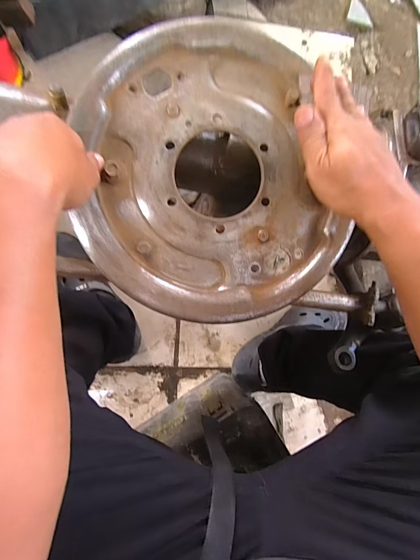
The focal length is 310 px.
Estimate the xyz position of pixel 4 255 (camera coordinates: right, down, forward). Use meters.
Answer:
(-0.115, -0.014, 0.174)

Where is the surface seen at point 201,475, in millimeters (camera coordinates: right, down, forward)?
(-8, 181, 290)

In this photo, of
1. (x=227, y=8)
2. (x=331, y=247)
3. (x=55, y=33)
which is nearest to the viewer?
(x=331, y=247)

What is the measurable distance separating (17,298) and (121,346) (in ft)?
1.169

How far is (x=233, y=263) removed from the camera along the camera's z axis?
332 millimetres

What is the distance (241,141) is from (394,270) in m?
0.198

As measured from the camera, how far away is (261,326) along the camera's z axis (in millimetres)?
698

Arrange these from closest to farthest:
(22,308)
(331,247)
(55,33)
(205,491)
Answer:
1. (22,308)
2. (205,491)
3. (331,247)
4. (55,33)

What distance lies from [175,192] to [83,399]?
21.4cm

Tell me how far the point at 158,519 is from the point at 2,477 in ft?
0.542

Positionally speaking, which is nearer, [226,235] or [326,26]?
[226,235]

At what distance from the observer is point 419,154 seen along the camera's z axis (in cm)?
32.3

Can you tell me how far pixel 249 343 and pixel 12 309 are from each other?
54.8 centimetres

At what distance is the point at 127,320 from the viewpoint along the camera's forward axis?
52.7 centimetres

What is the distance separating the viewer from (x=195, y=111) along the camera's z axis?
32.4 centimetres

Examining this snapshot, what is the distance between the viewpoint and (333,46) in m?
0.749

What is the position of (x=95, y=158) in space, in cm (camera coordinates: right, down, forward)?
(-10.8, -11.5, 29.5)

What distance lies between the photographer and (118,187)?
1.043 ft

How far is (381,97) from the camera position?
2.497 feet

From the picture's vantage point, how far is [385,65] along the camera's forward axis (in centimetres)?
77.9

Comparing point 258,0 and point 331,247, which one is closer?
point 331,247

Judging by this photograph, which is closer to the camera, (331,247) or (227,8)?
(331,247)

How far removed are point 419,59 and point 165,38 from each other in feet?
2.629
